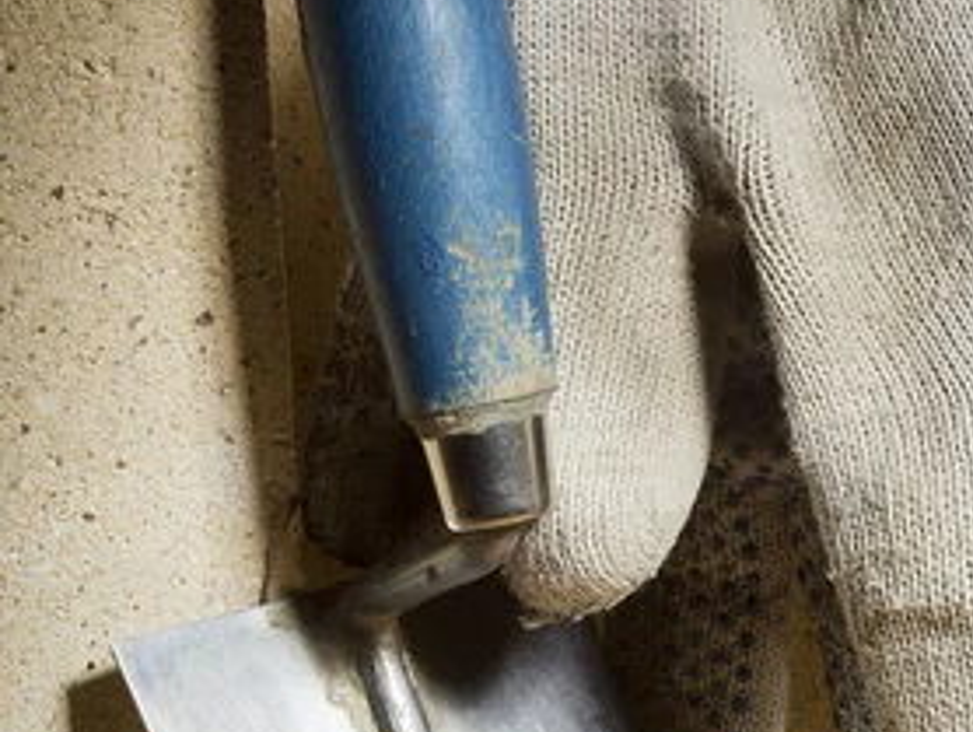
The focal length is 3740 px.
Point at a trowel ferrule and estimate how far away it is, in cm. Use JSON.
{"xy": [491, 471], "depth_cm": 55.9}
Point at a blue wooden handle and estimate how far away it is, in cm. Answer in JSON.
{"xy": [411, 36], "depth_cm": 55.0}
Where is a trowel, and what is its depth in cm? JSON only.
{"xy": [442, 709], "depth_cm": 64.4}
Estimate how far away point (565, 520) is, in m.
0.57
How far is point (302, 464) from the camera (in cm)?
64.0
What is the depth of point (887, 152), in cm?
58.2
